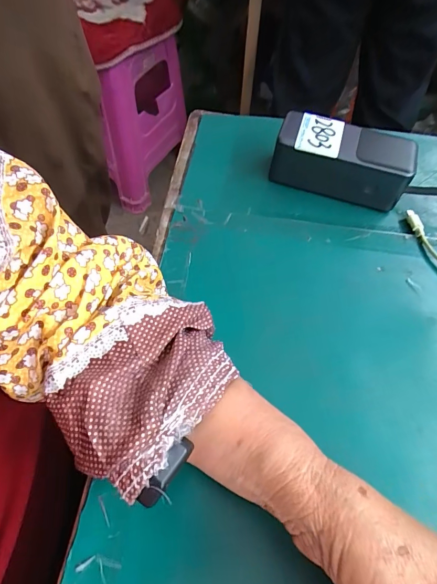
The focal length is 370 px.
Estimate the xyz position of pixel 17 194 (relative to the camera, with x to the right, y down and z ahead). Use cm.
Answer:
(-10.5, -5.1, 19.3)

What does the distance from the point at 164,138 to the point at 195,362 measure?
42.78 inches

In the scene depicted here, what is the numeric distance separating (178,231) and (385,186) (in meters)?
0.198

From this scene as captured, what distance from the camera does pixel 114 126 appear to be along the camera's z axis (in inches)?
40.46

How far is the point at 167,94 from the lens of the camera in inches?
41.95

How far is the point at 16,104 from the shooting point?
1.489ft

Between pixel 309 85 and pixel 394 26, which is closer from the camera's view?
pixel 394 26

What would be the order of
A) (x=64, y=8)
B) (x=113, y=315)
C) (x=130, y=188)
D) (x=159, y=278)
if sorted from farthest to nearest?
(x=130, y=188) → (x=64, y=8) → (x=159, y=278) → (x=113, y=315)

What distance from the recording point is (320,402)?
0.896ft

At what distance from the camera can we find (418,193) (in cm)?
37.3

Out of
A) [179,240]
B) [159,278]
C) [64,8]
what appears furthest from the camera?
[64,8]

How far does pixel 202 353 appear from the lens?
0.704 feet

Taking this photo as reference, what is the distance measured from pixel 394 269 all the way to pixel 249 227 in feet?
0.447

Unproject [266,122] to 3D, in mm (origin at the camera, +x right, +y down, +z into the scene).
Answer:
(52, -186, 415)

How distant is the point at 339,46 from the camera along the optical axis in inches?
32.24

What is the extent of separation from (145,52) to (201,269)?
789 millimetres

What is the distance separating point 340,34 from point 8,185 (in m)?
0.857

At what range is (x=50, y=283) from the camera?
19.6 centimetres

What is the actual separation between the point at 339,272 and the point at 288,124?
0.155 metres

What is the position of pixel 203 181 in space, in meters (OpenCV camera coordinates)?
(-0.015, -0.113, 0.383)

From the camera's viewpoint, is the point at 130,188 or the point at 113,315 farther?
the point at 130,188

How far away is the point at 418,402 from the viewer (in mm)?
278

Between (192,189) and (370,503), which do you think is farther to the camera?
(192,189)
